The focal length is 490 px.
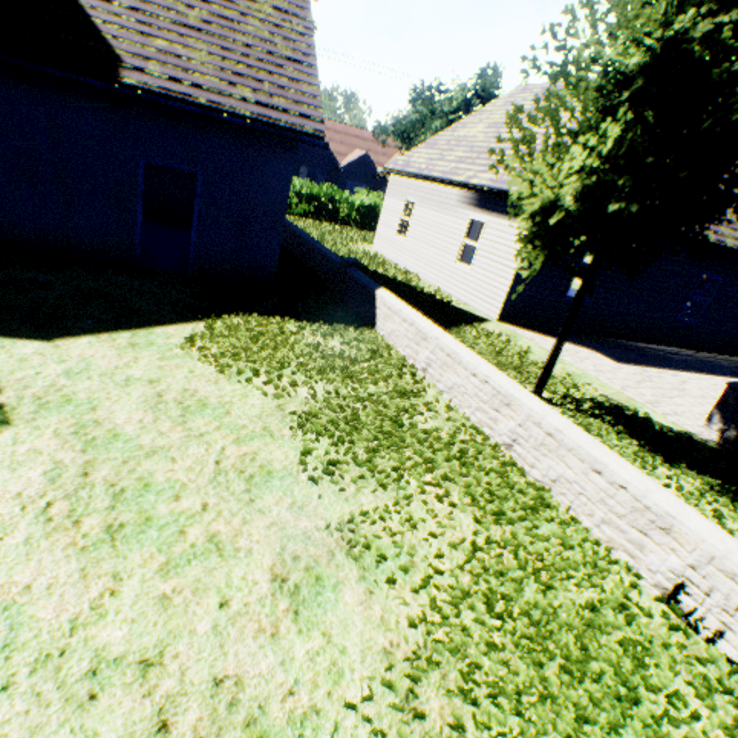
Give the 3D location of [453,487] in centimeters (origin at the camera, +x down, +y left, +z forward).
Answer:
(138, -95, 563)

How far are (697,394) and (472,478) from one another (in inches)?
384

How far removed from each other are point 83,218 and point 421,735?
1109 centimetres

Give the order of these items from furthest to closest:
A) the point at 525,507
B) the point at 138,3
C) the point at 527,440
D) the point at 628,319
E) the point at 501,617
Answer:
the point at 628,319
the point at 138,3
the point at 527,440
the point at 525,507
the point at 501,617

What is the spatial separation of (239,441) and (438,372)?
4152 mm

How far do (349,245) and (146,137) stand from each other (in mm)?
12783

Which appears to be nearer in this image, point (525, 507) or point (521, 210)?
point (525, 507)

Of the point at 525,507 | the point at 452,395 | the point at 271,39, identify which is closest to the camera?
the point at 525,507

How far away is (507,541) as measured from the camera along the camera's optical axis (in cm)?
486

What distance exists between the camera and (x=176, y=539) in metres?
3.71

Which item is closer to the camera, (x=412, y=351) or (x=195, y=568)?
(x=195, y=568)

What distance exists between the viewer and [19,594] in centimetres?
288

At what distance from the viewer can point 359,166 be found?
185ft

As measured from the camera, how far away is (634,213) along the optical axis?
7.61 meters

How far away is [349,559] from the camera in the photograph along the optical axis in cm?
406

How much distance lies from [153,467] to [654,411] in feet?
32.6

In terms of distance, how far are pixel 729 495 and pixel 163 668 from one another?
790cm

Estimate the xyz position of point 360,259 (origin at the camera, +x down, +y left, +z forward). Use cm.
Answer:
(-415, 42, 1954)

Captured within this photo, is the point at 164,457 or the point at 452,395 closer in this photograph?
the point at 164,457

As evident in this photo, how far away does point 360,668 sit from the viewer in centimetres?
312

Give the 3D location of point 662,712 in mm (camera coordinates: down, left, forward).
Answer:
(2416, -2039, 3427)

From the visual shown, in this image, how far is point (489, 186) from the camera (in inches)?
623

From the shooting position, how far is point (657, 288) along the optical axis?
17.0 metres
